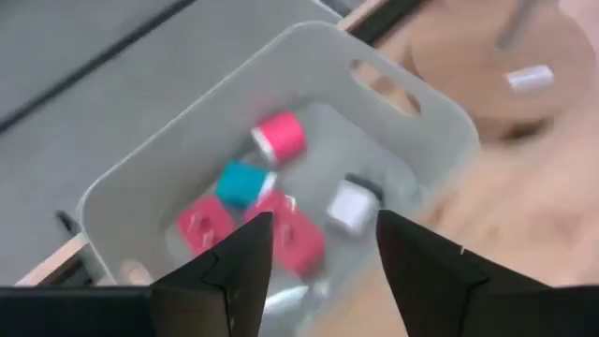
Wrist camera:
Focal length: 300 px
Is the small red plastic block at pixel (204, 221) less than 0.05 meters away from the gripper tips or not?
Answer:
no
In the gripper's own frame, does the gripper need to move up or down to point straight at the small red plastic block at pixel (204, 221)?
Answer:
down
